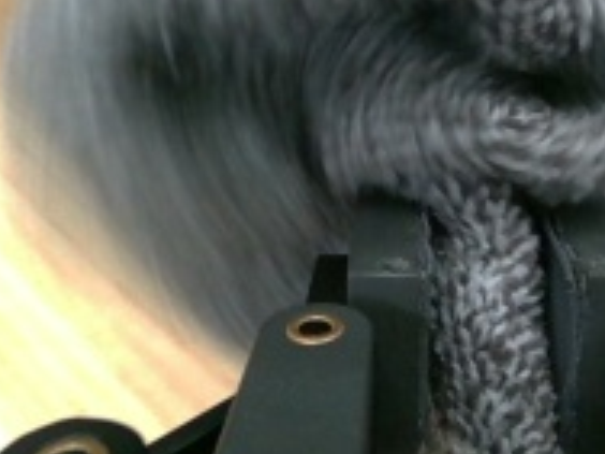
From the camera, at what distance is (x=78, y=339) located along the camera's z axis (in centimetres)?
17.6

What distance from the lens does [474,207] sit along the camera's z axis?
0.272ft

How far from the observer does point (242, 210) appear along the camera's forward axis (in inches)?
4.08

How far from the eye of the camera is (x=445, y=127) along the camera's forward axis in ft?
0.269

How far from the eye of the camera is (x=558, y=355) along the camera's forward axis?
79 millimetres

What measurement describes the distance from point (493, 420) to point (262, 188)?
0.044 m

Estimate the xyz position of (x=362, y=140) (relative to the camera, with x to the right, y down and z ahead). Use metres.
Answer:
(0.008, -0.011, 0.089)

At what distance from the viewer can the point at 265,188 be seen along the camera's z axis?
100 mm

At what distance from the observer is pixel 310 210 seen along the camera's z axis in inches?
3.88

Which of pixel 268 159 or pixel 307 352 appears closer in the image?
pixel 307 352

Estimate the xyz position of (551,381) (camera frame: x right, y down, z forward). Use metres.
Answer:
(0.029, 0.018, 0.081)

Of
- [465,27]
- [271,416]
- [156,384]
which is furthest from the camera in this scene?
[156,384]

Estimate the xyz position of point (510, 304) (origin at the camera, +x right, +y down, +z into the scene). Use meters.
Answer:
(0.024, 0.009, 0.080)

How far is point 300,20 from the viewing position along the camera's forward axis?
0.090 meters

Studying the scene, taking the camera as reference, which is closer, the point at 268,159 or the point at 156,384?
the point at 268,159

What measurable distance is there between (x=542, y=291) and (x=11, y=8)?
197 mm

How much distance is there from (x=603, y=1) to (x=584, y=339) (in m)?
0.038

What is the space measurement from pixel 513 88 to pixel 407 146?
15 mm

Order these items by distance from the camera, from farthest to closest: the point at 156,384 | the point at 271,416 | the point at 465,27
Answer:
the point at 156,384 > the point at 465,27 > the point at 271,416

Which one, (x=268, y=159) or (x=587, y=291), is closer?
(x=587, y=291)

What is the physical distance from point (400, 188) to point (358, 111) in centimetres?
1.1

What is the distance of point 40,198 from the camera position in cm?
19.4
